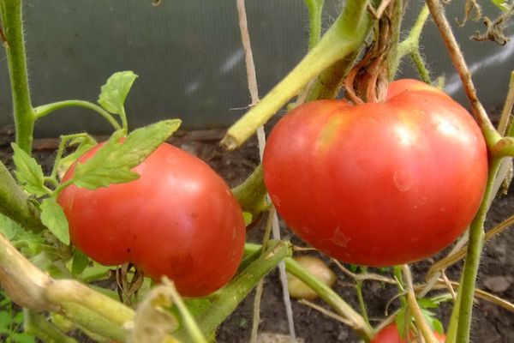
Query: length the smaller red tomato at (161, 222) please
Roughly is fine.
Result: 90 millimetres
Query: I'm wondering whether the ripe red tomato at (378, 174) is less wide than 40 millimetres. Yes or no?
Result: No
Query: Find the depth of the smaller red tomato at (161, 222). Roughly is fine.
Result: 419 millimetres
